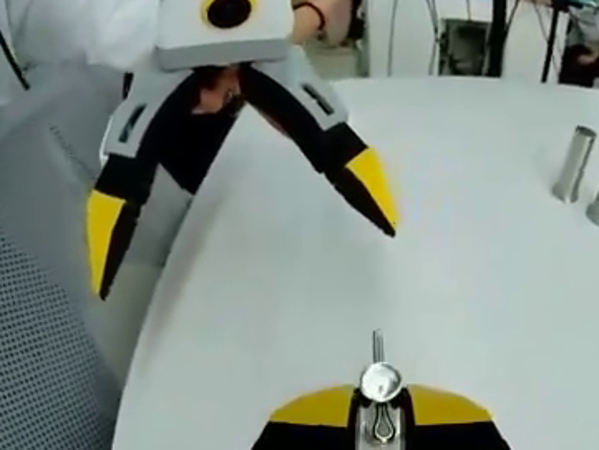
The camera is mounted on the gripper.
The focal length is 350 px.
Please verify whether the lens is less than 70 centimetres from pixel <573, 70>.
no
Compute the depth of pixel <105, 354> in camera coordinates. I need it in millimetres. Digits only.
210
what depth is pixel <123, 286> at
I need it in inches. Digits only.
9.4
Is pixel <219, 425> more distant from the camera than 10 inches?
no
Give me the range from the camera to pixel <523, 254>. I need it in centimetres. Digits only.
20.2
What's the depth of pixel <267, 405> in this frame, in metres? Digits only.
0.163
